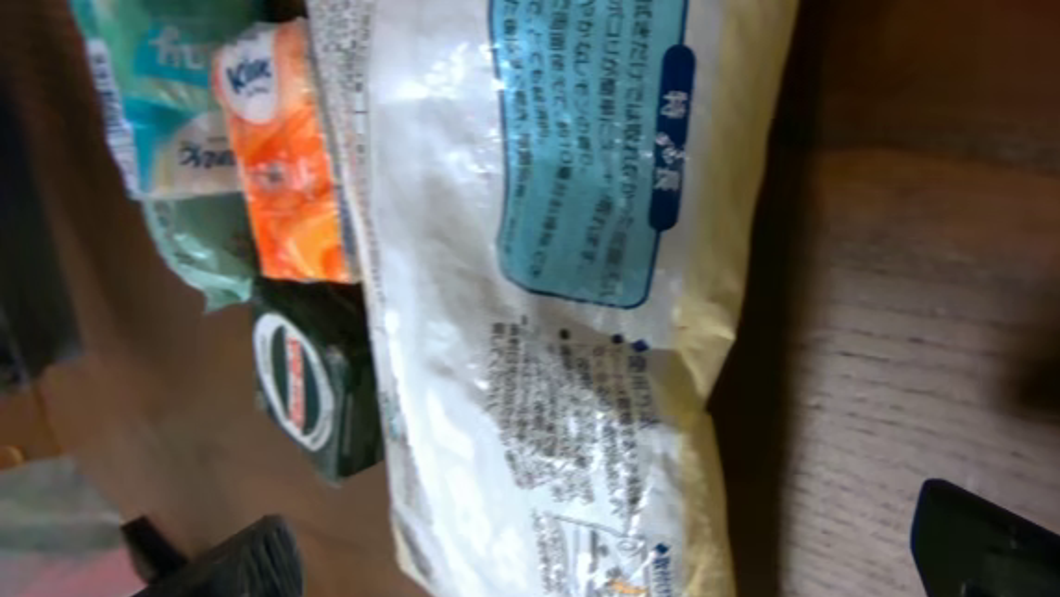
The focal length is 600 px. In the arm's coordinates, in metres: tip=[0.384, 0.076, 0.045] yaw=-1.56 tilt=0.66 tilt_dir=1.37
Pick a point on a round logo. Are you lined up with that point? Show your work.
Round logo: at (293, 379)
Spot straight below the gripper: (650, 498)
Error right in the image: about -0.171 m
Error up in the image: about -0.024 m, ignoring height (the point only appears above the landing spot because of the viewpoint)
Image right, in the arm's axes = (cos(yaw), sin(yaw)) = (cos(-1.56), sin(-1.56)) = (0.011, -1.000)
Image up, in the arm's axes = (-sin(yaw), cos(yaw)) = (1.000, 0.011)
Move = error right * image right + error up * image up = -0.171 * (0.011, -1.000) + (-0.024) * (1.000, 0.011) = (-0.026, 0.171) m
Target = tip + move = (0.384, 0.076) + (-0.026, 0.171) = (0.358, 0.247) m
Distance to move = sqrt((-0.026)^2 + 0.171^2) = 0.173 m
Lined up (within 0.02 m)? 0.173 >= 0.02, so no
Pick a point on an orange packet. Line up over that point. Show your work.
Orange packet: at (265, 91)
Spot straight below the gripper: (650, 498)
Error right in the image: about -0.136 m
Error up in the image: about 0.076 m
Image right, in the arm's axes = (cos(yaw), sin(yaw)) = (cos(-1.56), sin(-1.56)) = (0.011, -1.000)
Image up, in the arm's axes = (-sin(yaw), cos(yaw)) = (1.000, 0.011)
Move = error right * image right + error up * image up = -0.136 * (0.011, -1.000) + 0.076 * (1.000, 0.011) = (0.075, 0.137) m
Target = tip + move = (0.384, 0.076) + (0.075, 0.137) = (0.459, 0.213) m
Distance to move = sqrt(0.075^2 + 0.137^2) = 0.156 m
Lined up before the move (within 0.02 m)? 0.156 >= 0.02, so no
